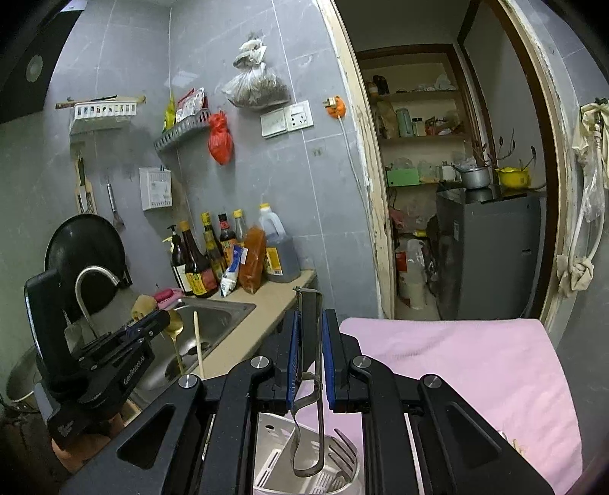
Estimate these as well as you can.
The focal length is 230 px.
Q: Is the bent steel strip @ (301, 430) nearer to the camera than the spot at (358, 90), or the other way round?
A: The bent steel strip @ (301, 430) is closer to the camera.
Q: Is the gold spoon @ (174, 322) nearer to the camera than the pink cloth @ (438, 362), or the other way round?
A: The gold spoon is closer to the camera.
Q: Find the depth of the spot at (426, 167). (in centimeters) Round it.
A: Depth: 161 cm.
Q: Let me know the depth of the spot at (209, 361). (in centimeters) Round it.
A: 42 cm from the camera.
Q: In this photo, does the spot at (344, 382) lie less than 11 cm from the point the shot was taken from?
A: Yes
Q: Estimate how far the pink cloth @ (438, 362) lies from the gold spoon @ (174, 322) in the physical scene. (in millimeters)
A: About 388 mm apart.
